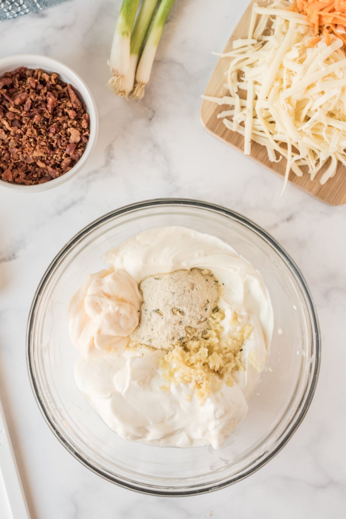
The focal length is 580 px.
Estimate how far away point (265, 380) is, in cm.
46.1
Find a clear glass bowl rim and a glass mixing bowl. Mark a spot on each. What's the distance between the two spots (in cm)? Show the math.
Clear glass bowl rim: at (244, 223), depth ≈ 44.6 cm
Glass mixing bowl: at (265, 400), depth ≈ 46.0 cm
Offset in the image plane ≈ 14.1 cm
Depth offset = 46.0 − 44.6 = 1.4 cm
Distance = √(offset in the image plane² + depth offset²) = √(14.1² + 1.4²) = 14.2 cm
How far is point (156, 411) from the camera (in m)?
0.416
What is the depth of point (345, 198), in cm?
46.6
